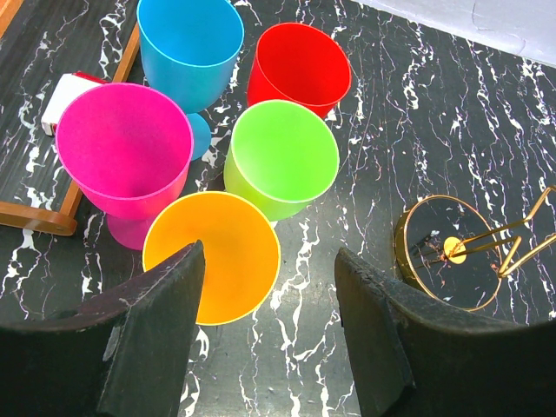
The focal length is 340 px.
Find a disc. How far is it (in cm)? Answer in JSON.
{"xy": [431, 230], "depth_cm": 44.2}
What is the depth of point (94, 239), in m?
0.343
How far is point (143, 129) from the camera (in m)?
0.262
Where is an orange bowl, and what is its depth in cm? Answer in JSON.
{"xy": [238, 238], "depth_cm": 25.6}
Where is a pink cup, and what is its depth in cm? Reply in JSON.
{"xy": [124, 138], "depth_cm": 26.7}
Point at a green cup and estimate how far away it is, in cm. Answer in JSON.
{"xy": [282, 161], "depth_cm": 30.4}
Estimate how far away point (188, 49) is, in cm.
32.0
